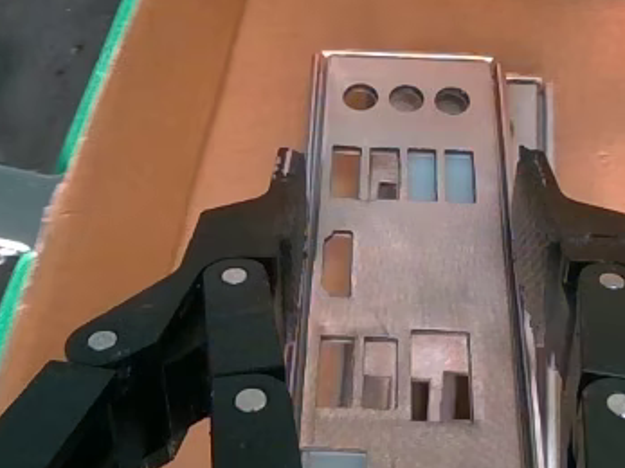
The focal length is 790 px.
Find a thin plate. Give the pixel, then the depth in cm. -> (407, 267), 16.0 cm
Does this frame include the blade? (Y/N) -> N
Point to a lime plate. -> no lime plate in this image
